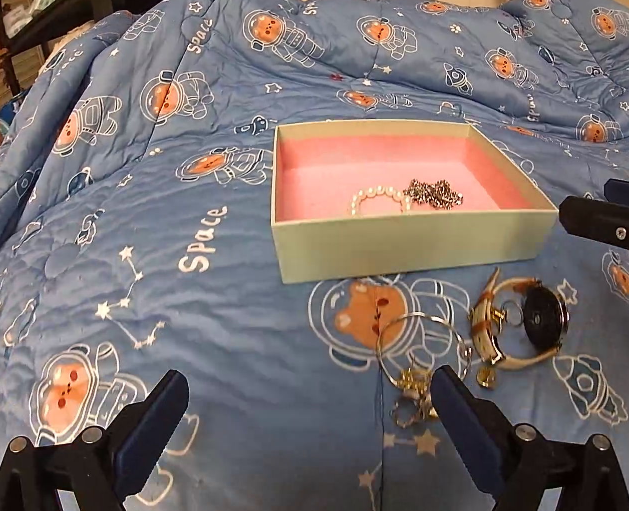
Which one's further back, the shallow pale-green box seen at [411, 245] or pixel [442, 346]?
shallow pale-green box seen at [411, 245]
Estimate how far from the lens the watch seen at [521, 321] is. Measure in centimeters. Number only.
16.2
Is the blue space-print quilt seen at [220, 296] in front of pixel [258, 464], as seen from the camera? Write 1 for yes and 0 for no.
0
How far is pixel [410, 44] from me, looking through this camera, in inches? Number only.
16.5
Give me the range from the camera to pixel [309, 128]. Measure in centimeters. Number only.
27.1
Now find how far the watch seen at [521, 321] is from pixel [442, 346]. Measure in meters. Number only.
0.063
